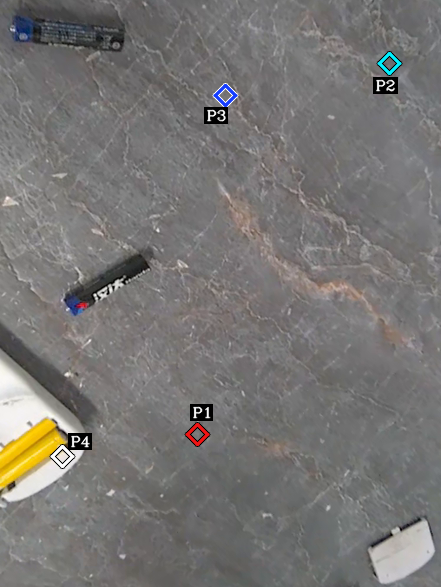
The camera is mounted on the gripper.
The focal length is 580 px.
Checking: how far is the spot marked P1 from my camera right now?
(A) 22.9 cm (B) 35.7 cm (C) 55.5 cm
(B)
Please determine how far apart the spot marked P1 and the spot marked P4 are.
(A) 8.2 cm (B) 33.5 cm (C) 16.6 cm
(A)
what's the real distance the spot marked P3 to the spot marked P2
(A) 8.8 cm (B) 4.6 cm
(A)
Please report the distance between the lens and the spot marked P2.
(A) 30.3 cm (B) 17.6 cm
(A)
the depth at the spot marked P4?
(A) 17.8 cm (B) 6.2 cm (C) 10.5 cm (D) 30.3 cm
(D)
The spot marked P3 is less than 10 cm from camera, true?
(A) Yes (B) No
(B)
